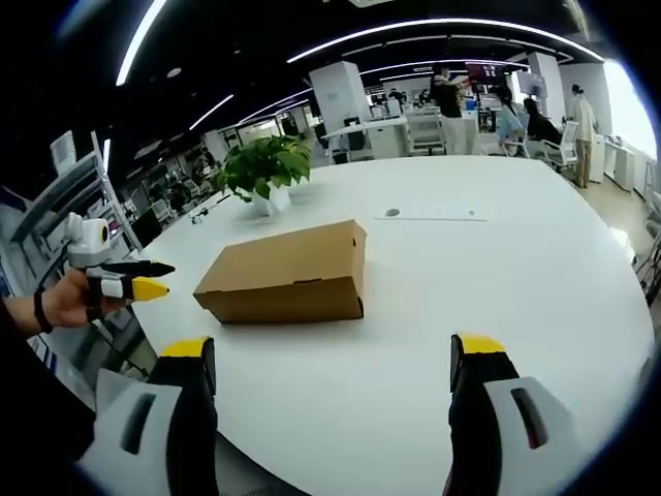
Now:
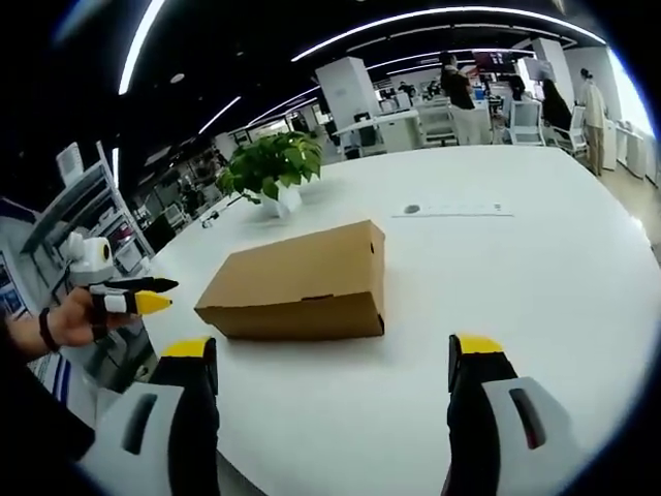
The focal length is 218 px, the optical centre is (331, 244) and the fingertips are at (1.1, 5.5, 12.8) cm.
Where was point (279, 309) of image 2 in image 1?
[273, 292]
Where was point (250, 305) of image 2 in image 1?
[247, 288]
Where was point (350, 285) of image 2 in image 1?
[336, 271]
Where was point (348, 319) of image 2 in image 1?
[333, 302]
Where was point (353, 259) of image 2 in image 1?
[338, 251]
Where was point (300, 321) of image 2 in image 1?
[290, 305]
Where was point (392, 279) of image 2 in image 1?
[372, 272]
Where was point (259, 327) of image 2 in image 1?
[254, 310]
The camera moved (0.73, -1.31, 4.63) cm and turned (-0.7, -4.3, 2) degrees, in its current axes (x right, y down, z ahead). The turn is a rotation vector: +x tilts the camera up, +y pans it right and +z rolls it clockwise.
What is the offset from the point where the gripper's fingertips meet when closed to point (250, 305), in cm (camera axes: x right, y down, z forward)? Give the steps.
In image 1: (247, 288)
Lens distortion: small
Without the rotation = (247, 288) rotated by (0.7, 4.3, -2) degrees = (267, 287)
Disparity in y = 287 - 305 = -18 px
Pixels from centre = 287 - 244 = 43 px
Depth = (focal length * move down - pixels from centre * move ahead) / disparity = (218 * (-1.31) - 43 * 4.63) / (-18) = (-285.58 - 199.09) / (-18) = -484.67 / (-18) = 26.9 cm
Right of the camera: about -10.8 cm
Down from the camera: about 8.2 cm
Offset = (right, down, depth) - fingertips = (-10.8, 8.2, 26.9) - (1.1, 5.5, 12.8) = (-11.9, 2.7, 14.1) cm
If I closed now, would that point be between the fingertips? no
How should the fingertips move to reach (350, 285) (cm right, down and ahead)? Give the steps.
In image 1: (336, 271)
Lens distortion: small
Without the rotation = (336, 271) rotated by (0.7, 4.3, -2) degrees = (353, 268)
Disparity in y = 268 - 285 = -17 px
Pixels from centre = 268 - 244 = 24 px
Depth = (focal length * move down - pixels from centre * move ahead) / disparity = (218 * (-1.31) - 24 * 4.63) / (-17) = (-285.58 - 111.12) / (-17) = -396.7 / (-17) = 23.3 cm
Right of the camera = (x - centre x) * depth / focal length = (350 - 331) * 23.3 / 218 = 2.0 cm
Down from the camera = (y - centre y) * depth / focal length = (285 - 244) * 23.3 / 218 = 4.4 cm
Offset = (right, down, depth) - fingertips = (2.0, 4.4, 23.3) - (1.1, 5.5, 12.8) = (0.9, -1.1, 10.5) cm
If I closed now, would that point be between the fingertips? no
